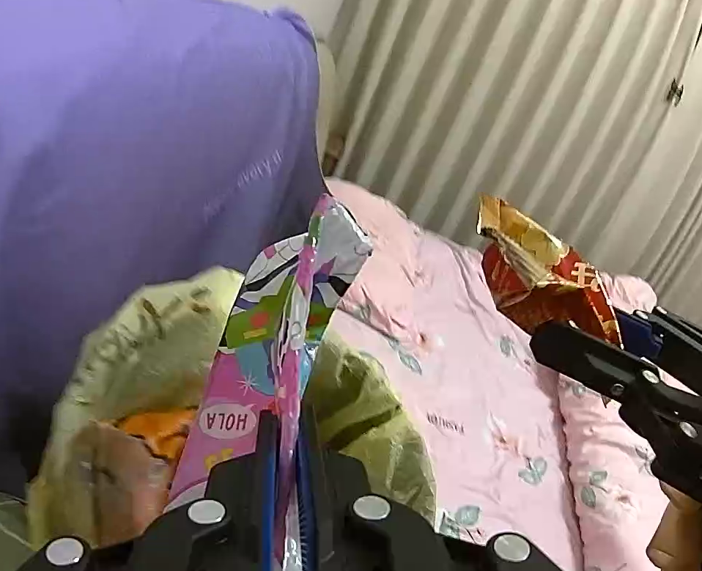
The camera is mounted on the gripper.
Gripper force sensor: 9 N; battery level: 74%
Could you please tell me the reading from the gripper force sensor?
The gripper force sensor reads 9 N.
Does the camera see the packet @ (541, 273) from a shorter distance than pixel (403, 218)?
Yes
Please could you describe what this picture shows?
A black gripper holds a colourful, mostly pink wrapper over a bin lined with a yellow-green bag, while another gripper on the right holds a crumpled red and gold wrapper.
What's the distance to the open yellow-green trash bag @ (111, 361) from the camera position? No need to be exact.
22 cm
How long would a straight line from the open yellow-green trash bag @ (111, 361) to the packet @ (541, 273) be? No need to be exact.
22 cm
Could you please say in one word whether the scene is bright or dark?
Bright
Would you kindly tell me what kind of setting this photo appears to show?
It appears to be a bedroom, with floral pink bedding and a pale curtain in the background.
